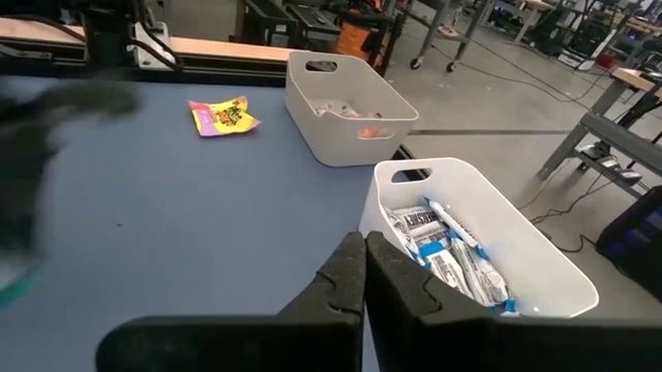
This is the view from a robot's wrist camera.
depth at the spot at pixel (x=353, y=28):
266 centimetres
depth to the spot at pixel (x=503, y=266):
35 centimetres
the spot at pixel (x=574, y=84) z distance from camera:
498 centimetres
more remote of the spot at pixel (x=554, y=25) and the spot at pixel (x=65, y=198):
the spot at pixel (x=554, y=25)
